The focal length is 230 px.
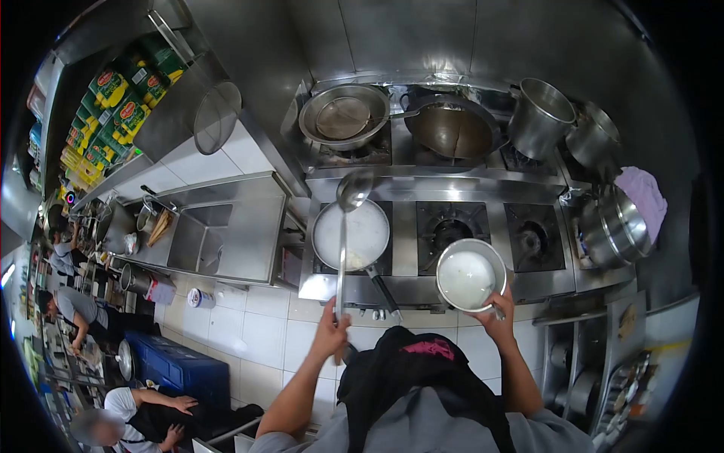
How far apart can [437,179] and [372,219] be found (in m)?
0.408

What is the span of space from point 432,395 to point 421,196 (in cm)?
93.3

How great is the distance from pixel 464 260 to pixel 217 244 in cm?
133.9

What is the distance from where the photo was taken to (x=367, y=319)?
1216mm

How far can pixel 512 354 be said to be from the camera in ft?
1.203

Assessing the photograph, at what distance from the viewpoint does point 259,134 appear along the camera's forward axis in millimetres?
661

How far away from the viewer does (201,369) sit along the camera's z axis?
3.664ft

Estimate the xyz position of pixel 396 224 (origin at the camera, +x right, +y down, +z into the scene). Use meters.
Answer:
(0.166, -0.033, 0.893)

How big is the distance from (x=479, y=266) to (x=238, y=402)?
6.009 feet

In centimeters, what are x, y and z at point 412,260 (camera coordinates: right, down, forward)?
(21.4, 9.9, 82.5)

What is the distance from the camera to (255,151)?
98.3 centimetres

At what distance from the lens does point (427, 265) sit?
81.0cm

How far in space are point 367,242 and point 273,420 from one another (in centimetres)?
61.0

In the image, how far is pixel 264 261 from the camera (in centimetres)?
85.4

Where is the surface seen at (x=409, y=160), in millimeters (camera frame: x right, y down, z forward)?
(231, -297, 908)

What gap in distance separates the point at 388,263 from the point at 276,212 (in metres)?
0.502

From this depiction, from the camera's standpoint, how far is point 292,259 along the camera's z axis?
4.589 ft

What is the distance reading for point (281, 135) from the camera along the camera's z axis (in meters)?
0.726
